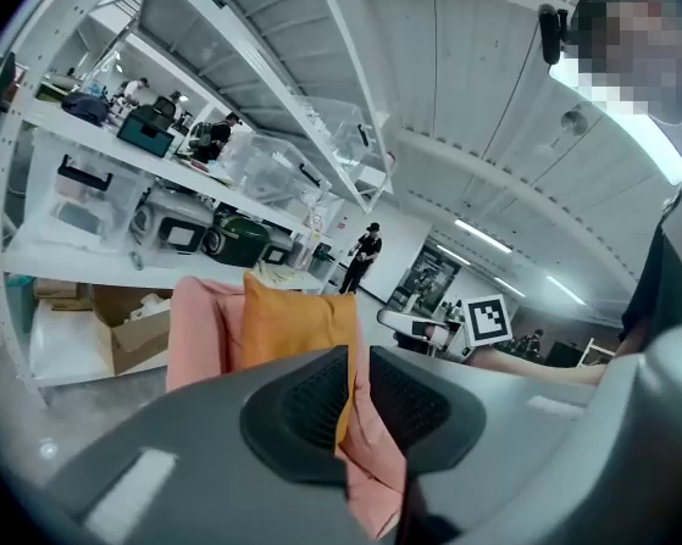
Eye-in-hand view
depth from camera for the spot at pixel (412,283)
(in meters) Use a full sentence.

Looking through the camera, the spot at pixel (412,283) is about 4.53 m away.

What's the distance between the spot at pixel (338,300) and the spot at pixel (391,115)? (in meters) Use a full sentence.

Measured in 3D, the distance from the spot at pixel (338,300) to the spot at pixel (391,115) is 2.39 m.

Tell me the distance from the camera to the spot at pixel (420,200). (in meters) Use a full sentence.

The spot at pixel (420,200) lies at roughly 3.85 m from the camera.

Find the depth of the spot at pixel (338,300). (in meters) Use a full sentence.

The distance between the lens and the spot at pixel (338,300) is 0.54 m.

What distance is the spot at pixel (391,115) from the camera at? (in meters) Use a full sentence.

The z-distance from the camera to the spot at pixel (391,115) is 1.73 m.

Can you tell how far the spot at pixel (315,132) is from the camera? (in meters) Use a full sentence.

The spot at pixel (315,132) sits 0.72 m from the camera.

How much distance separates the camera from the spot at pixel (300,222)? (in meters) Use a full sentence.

The spot at pixel (300,222) is at a depth of 1.06 m.

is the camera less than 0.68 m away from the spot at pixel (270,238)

no

